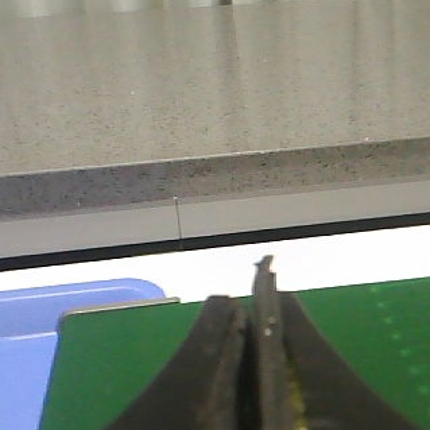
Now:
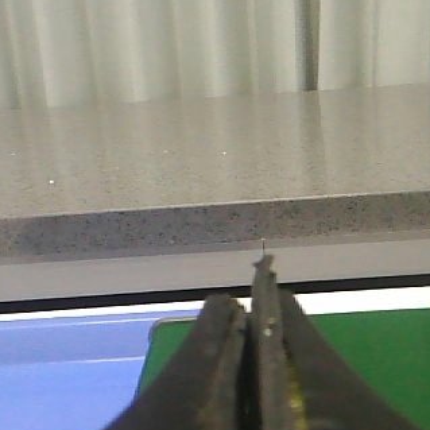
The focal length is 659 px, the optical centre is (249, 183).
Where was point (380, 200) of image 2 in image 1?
[293, 155]
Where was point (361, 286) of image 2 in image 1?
[275, 237]
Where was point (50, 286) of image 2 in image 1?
out of view
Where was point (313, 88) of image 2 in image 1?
[227, 2]
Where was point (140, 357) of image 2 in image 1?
[50, 333]
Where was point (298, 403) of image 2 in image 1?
on the gripper
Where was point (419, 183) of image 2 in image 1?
[332, 136]
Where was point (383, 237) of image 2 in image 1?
[296, 191]
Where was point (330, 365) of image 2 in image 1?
on the gripper
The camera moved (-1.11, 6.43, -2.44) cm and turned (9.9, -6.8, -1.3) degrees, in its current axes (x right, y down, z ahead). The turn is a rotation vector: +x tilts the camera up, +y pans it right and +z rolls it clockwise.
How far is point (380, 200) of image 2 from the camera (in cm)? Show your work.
Same point in image 1: (293, 155)
Lens distortion: small
Corrected for the turn = (293, 155) rotated by (-9.9, 6.8, 1.3) degrees = (373, 272)
Parallax in y = 272 - 200 = 72 px
Pixels from centre = 272 - 183 = 89 px
Depth = (focal length * move down - pixels from centre * move ahead) / parallax = (659 * 6.43 - 89 * (-2.44)) / 72 = (4237.37 - (-217.16)) / 72 = 4454.53 / 72 = 61.9 cm
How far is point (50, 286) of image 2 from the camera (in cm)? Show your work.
Same point in image 1: out of view, so can't triangulate
Depth ≈ 63.8 cm
